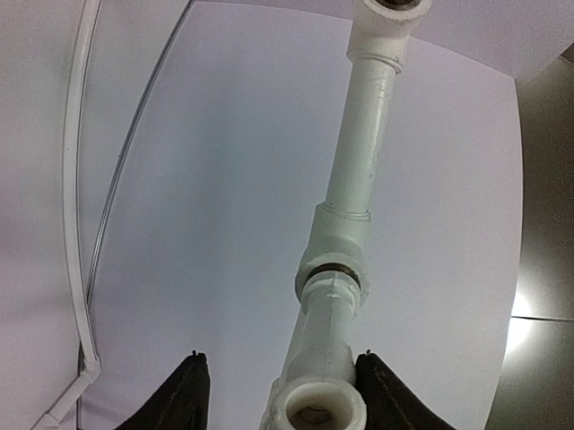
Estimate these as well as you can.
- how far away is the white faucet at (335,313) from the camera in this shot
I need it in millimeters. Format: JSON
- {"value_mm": 116}
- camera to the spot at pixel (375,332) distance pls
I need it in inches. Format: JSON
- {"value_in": 22.1}
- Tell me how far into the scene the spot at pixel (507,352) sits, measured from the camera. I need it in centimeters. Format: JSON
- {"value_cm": 54.8}
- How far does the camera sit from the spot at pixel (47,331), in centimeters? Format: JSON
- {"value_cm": 39.5}
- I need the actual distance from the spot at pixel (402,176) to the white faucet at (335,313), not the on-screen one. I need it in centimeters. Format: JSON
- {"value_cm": 57.0}
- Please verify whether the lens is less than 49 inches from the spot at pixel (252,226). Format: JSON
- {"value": true}
